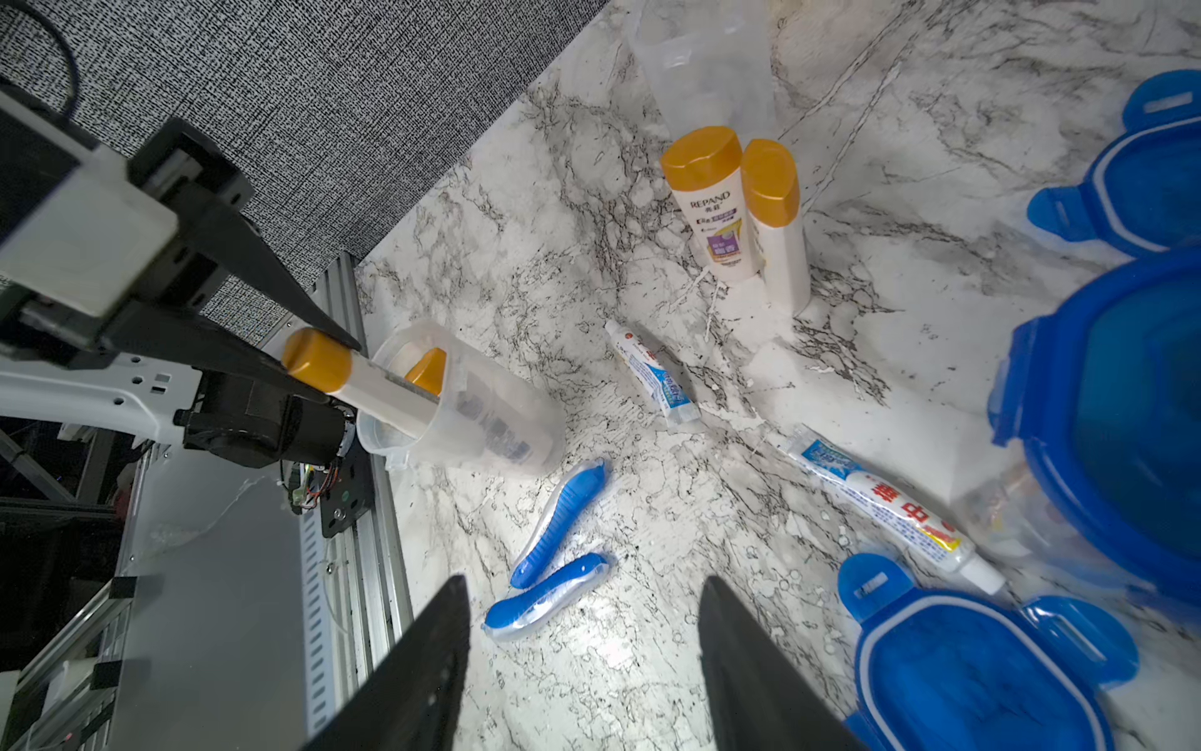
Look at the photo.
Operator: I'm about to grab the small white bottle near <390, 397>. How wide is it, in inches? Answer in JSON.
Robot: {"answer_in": 0.9}
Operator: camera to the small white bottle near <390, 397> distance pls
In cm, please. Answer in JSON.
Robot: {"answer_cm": 22.8}
